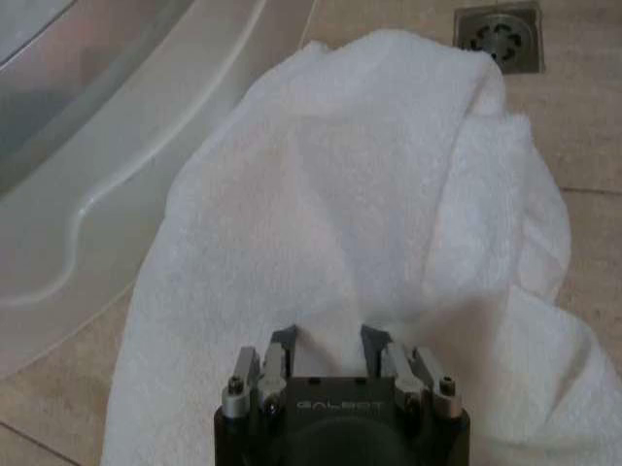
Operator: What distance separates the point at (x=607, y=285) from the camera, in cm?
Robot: Depth: 27 cm.
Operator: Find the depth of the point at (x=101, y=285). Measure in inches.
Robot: Looks like 14 in.
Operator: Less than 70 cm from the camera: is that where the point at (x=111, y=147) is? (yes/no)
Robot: Yes
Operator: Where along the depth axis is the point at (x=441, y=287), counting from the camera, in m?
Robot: 0.18 m, roughly.
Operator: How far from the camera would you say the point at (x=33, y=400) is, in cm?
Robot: The point at (x=33, y=400) sits about 35 cm away.
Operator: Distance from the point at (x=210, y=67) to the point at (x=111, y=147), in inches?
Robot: Looks like 5 in.
